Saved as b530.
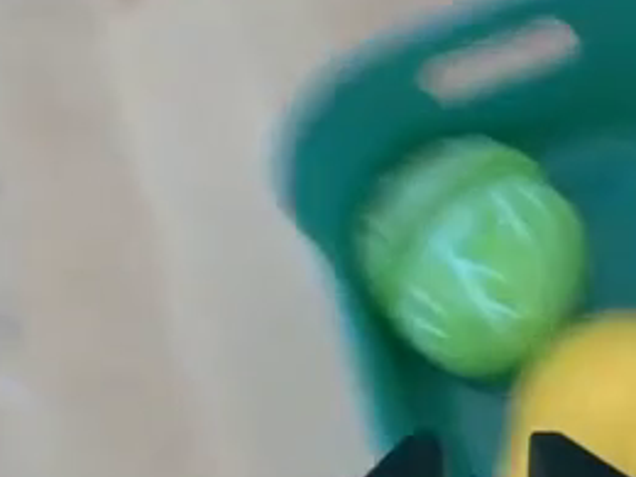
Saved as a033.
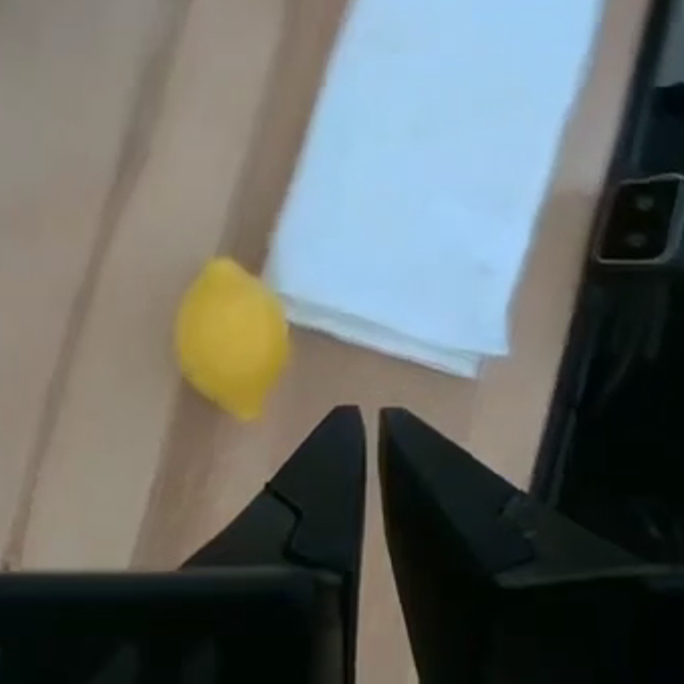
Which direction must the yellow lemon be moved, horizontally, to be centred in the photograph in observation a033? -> right
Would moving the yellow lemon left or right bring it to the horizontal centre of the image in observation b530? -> left
